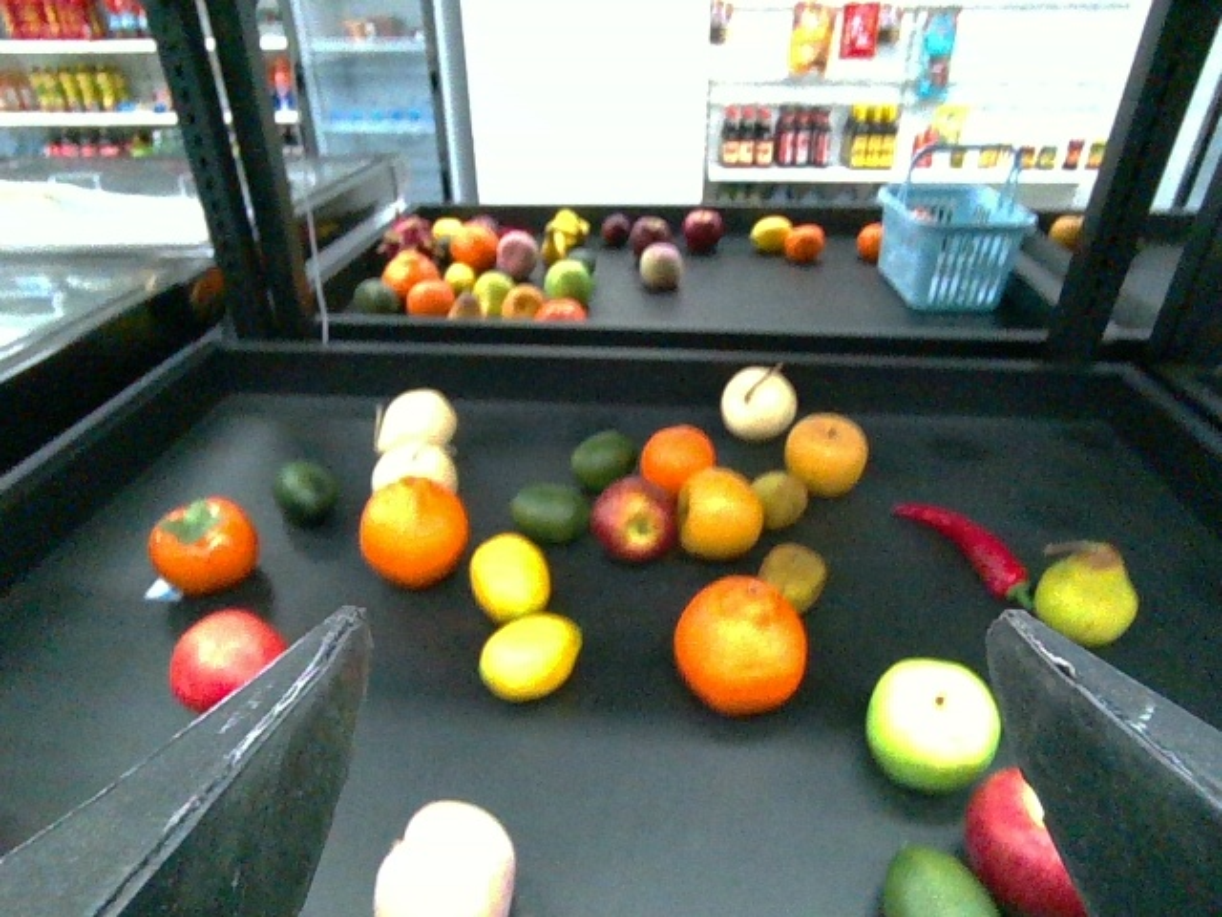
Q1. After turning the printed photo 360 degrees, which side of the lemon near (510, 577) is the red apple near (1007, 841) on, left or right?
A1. right

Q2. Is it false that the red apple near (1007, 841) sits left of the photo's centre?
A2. yes

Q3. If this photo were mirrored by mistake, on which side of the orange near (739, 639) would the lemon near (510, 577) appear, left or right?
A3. right

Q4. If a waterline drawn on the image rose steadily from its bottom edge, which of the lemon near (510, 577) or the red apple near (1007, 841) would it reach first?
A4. the red apple

